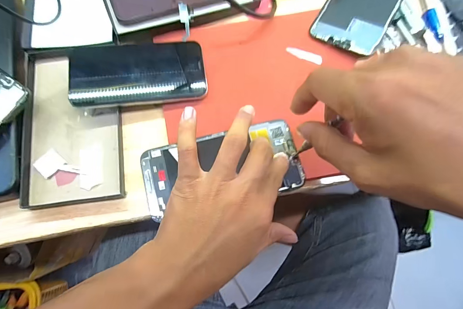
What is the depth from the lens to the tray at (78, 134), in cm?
29.5
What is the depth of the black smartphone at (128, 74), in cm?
29.3
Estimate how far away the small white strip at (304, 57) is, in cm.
30.9
